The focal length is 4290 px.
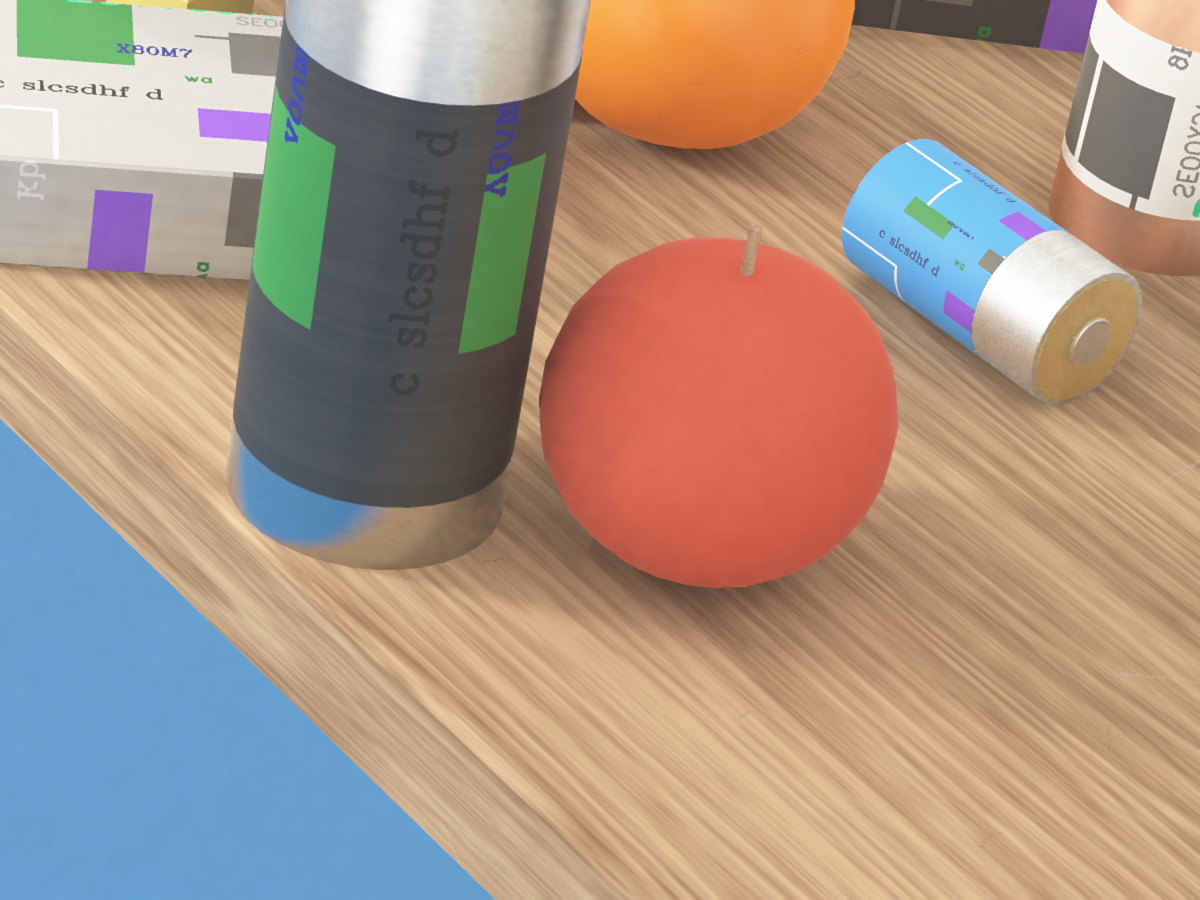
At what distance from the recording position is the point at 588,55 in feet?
3.152

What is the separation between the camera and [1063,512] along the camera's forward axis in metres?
0.891

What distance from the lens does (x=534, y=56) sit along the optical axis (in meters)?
0.781

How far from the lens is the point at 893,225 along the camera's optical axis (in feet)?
3.061

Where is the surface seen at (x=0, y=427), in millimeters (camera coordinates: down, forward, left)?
(-12, 2214, 309)

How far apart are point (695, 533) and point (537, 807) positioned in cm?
6.5

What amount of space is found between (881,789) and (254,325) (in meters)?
0.149

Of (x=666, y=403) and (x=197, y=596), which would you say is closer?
(x=666, y=403)

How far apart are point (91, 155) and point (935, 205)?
182mm

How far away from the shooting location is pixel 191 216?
2.969 feet

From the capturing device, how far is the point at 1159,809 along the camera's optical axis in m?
0.812

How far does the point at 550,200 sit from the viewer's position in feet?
2.660

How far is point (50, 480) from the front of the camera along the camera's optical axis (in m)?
2.182

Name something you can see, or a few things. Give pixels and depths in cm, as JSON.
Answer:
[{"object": "battery", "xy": [991, 271], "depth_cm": 91.6}]

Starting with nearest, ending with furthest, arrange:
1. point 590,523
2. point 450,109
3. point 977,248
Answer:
point 450,109
point 590,523
point 977,248

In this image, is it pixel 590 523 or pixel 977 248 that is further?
pixel 977 248

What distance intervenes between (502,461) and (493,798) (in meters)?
0.077

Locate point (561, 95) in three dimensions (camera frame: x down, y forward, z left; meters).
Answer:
(-0.066, 0.794, 0.007)
